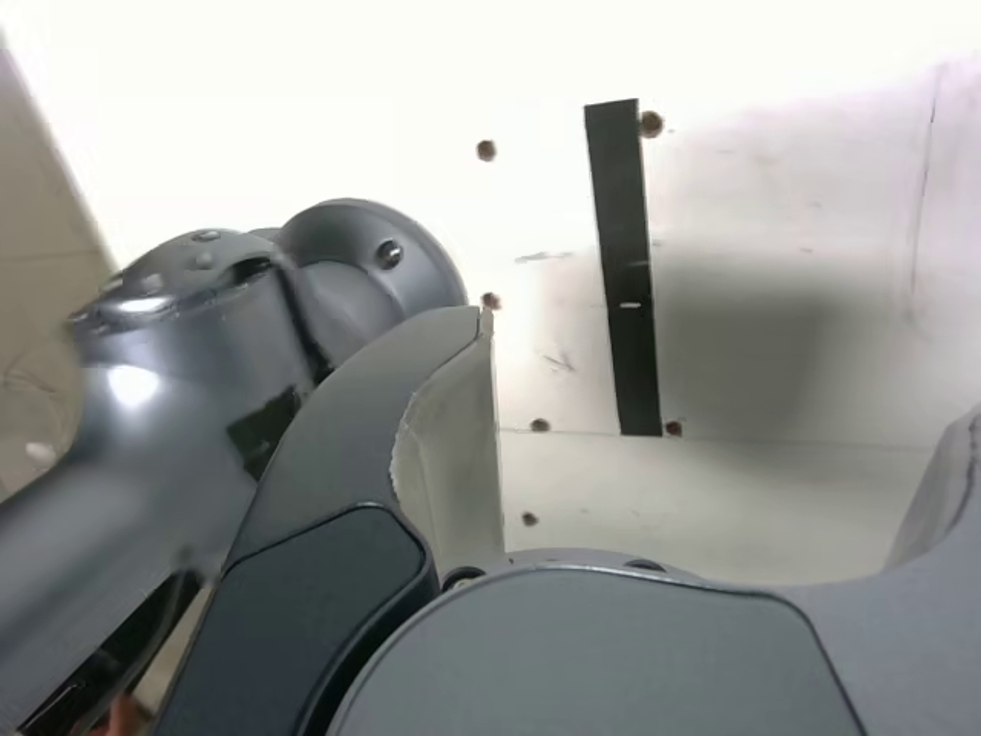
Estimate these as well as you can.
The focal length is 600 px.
[request] With zero at the image's left edge, would a horizontal ruler reading at the round bolt seen at [390, 253] exceed one at the black strip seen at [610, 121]?
A) yes
B) no
[reply] B) no
[request] From the camera's view, would pushing the round bolt seen at [390, 253] on its left side make it slide toward the black strip?
A) no
B) yes
[reply] B) yes
